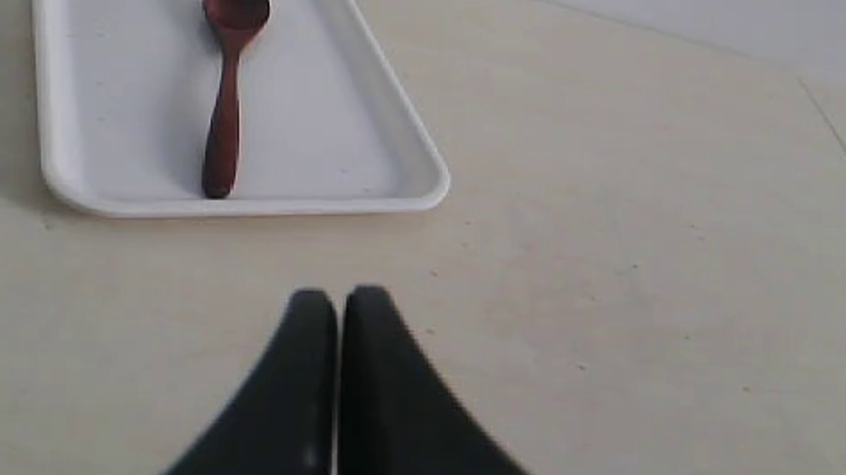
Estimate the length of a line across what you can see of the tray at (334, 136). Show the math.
Physical size ≈ 19.8 cm
Edge pixels: (38, 72), (391, 72)
Size in pixels = 391 - 38 = 353 px
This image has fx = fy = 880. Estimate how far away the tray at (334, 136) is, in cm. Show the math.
Depth = focal length · physical size / size in pixels = 880 · 19.8 / 353 = 49.4 cm
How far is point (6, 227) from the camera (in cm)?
36.1
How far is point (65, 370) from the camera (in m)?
0.315
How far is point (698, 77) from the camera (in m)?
0.654
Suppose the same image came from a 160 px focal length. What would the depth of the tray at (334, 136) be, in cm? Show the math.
Depth = focal length · physical size / size in pixels = 160 · 19.8 / 353 = 9.0 cm
